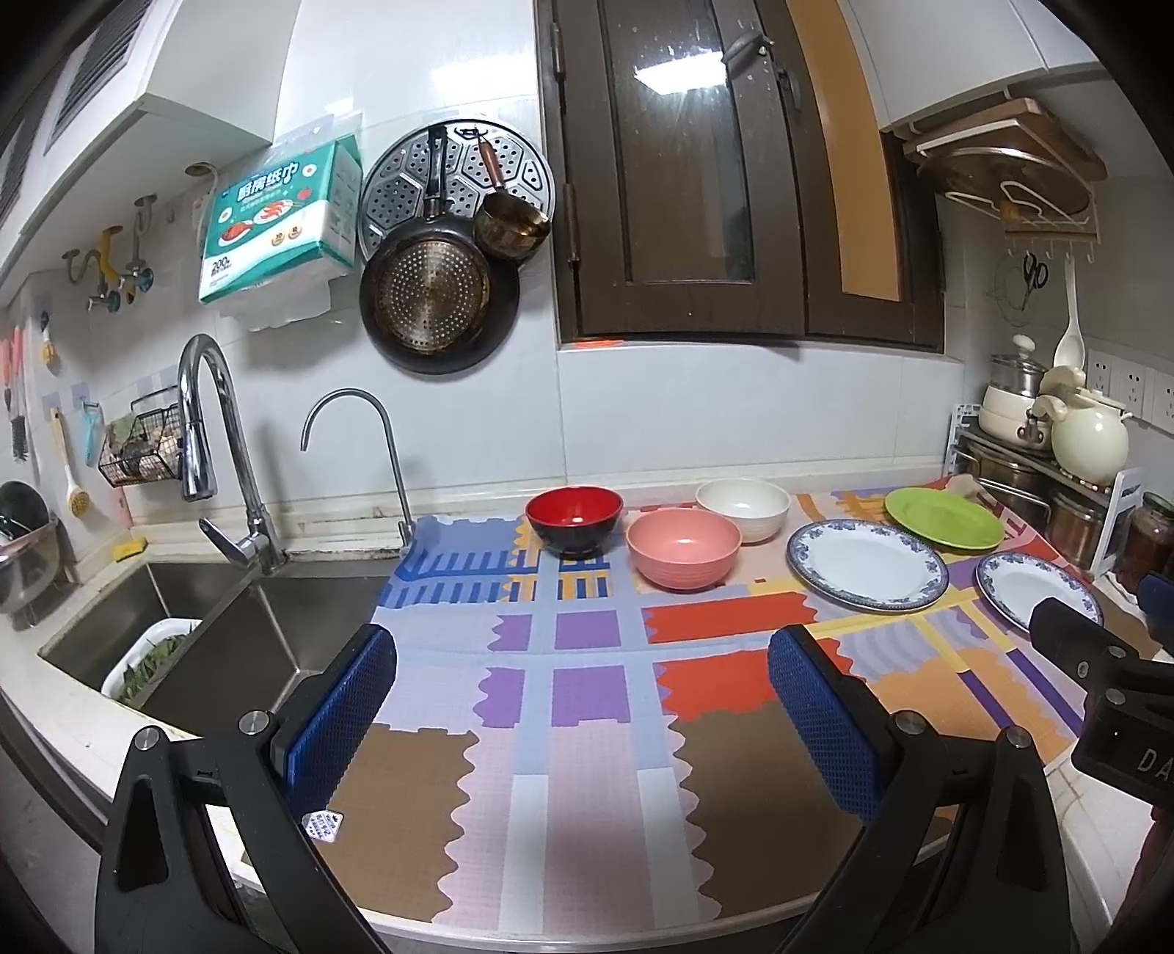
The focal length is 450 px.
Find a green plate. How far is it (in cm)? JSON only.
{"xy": [943, 518], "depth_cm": 52.8}
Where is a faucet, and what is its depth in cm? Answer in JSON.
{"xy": [263, 544], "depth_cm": 54.0}
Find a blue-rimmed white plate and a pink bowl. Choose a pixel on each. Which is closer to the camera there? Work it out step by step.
Blue-rimmed white plate: at (866, 564), depth ~ 45.9 cm
Pink bowl: at (682, 548), depth ~ 50.5 cm
Compare the depths: 45.9 < 50.5
Closer: blue-rimmed white plate
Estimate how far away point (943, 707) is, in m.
0.247
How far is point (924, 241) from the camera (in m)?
0.550
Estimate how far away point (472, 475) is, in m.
0.632
